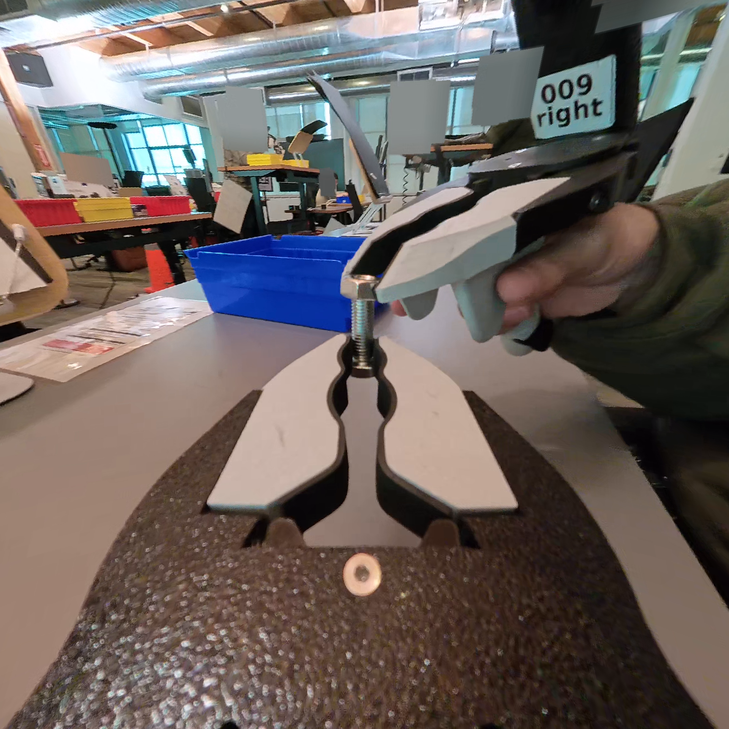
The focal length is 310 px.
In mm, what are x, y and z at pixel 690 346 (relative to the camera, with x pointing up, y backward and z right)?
(11, -183, 196)

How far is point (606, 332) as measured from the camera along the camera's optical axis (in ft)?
0.66

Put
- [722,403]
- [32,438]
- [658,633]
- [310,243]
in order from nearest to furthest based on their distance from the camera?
[658,633], [722,403], [32,438], [310,243]

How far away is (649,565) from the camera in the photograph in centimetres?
16.2

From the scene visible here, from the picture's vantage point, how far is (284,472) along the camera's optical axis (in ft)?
0.23

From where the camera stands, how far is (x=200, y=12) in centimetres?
405.9

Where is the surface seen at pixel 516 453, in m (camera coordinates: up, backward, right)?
(-0.022, -0.074, 0.037)

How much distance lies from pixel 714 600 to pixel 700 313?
0.472 ft

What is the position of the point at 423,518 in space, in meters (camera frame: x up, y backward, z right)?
(-0.035, -0.068, 0.013)

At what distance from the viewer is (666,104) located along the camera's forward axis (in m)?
3.53

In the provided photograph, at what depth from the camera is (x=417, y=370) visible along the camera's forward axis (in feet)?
0.34

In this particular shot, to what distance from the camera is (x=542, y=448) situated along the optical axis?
0.24 metres

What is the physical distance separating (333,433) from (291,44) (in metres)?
6.87

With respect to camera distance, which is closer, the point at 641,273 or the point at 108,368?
the point at 641,273

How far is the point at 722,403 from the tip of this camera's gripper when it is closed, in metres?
0.24

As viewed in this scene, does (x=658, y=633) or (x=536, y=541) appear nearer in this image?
(x=536, y=541)

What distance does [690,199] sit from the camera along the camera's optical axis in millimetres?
196

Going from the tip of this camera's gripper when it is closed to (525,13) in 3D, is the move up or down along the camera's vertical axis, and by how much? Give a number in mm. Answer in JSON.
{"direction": "up", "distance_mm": 149}

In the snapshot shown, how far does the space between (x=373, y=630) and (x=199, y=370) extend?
371 mm

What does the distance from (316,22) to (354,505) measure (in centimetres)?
666.1

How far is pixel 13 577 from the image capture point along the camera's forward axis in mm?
165

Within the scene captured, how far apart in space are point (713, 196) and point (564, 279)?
0.446 ft

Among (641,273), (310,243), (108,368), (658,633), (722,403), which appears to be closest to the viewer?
(658,633)

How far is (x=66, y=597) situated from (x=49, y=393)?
0.26 metres

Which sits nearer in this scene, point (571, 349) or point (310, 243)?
point (571, 349)

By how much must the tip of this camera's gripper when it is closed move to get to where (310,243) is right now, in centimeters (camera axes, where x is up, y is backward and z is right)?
(23.2, -47.2, -10.9)

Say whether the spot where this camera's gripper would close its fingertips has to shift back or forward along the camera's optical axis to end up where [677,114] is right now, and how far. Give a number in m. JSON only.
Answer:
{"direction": "forward", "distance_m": 0.648}
